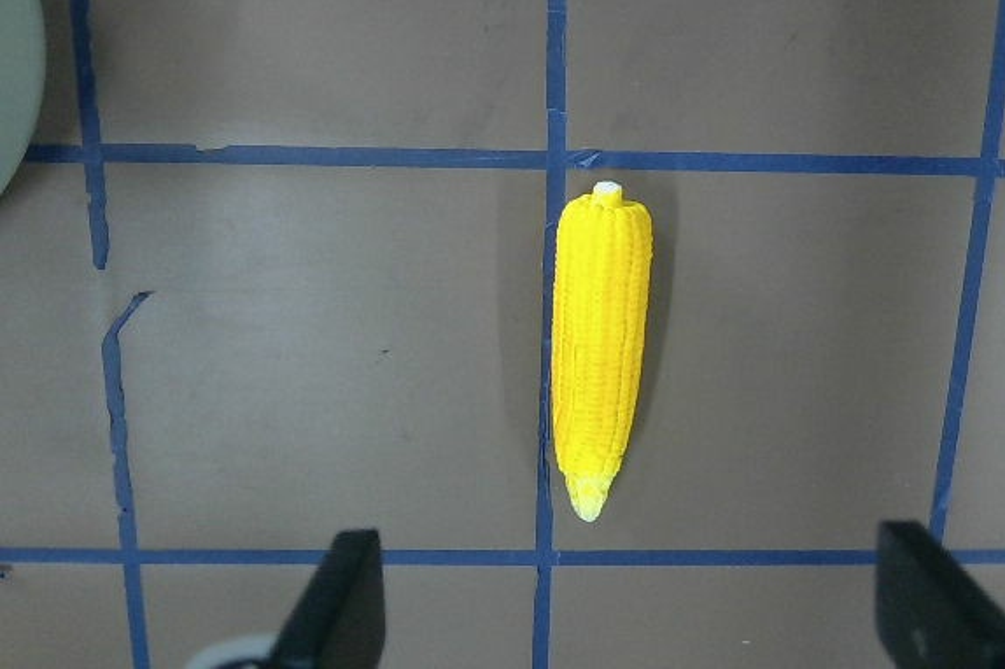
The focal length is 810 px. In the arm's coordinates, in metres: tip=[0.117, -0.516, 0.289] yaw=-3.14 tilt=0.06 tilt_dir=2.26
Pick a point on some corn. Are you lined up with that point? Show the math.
Corn: pixel (604, 235)
Spot straight below the gripper: (571, 290)
Gap right in the picture: about 0.017 m
Gap up in the picture: about 0.028 m
Picture right, in the arm's axes = (cos(yaw), sin(yaw)) = (cos(-3.14), sin(-3.14)) = (-1.000, -0.002)
Picture up, in the arm's axes = (-sin(yaw), cos(yaw)) = (0.002, -1.000)
Move = gap right * picture right + gap up * picture up = 0.017 * (-1.000, -0.002) + 0.028 * (0.002, -1.000) = (-0.017, -0.028) m
Goal = tip + move = (0.117, -0.516) + (-0.017, -0.028) = (0.100, -0.544) m
Length of the move = sqrt((-0.017)^2 + (-0.028)^2) = 0.033 m
Lined up (within 0.02 m)? 0.033 >= 0.02, so no
